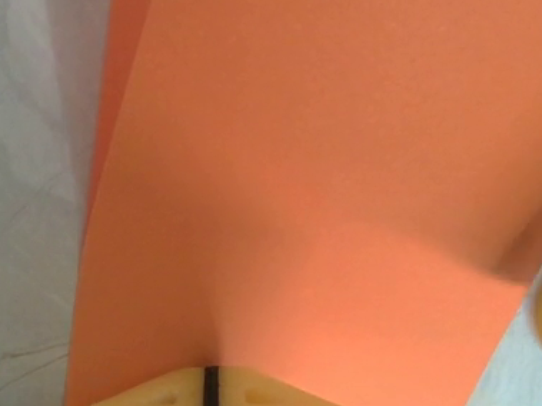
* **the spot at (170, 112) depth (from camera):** 0.07 meters
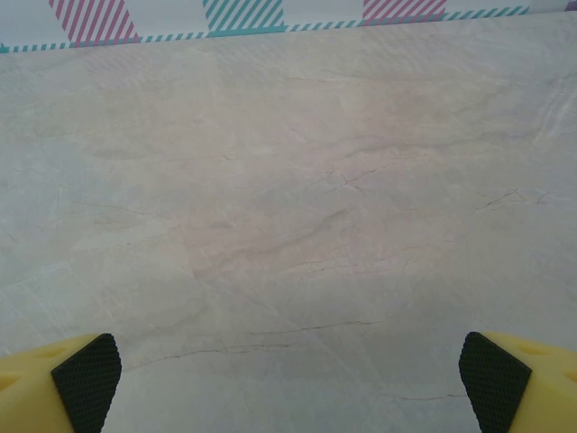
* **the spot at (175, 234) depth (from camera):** 0.21 meters
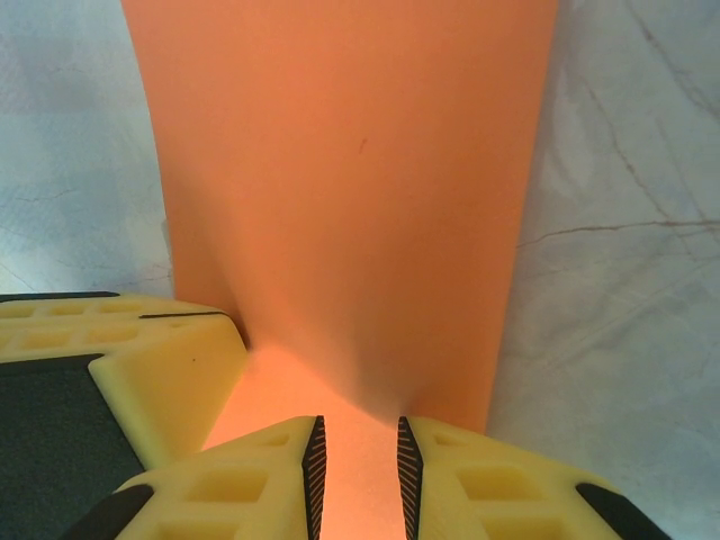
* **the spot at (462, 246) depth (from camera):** 0.08 meters
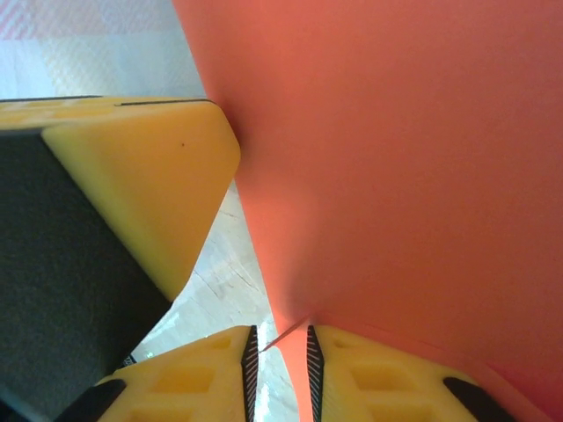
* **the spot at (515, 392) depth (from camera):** 0.06 meters
